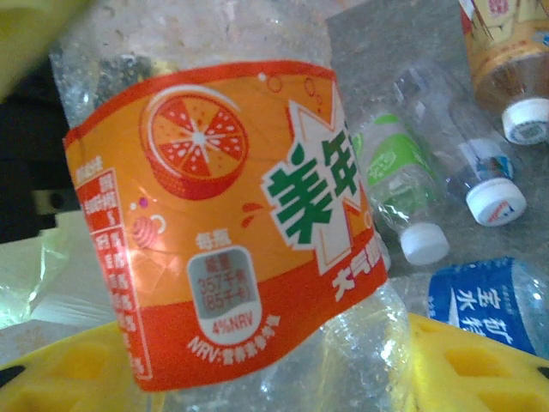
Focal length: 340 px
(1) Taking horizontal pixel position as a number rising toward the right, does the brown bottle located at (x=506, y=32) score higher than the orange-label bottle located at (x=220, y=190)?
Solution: yes
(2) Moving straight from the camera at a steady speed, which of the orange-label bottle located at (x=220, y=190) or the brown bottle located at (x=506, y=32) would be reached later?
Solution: the brown bottle
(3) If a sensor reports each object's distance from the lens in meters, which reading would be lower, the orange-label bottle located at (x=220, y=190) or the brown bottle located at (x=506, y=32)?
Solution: the orange-label bottle
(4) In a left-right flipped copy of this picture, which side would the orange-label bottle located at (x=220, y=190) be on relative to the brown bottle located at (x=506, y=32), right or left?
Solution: right
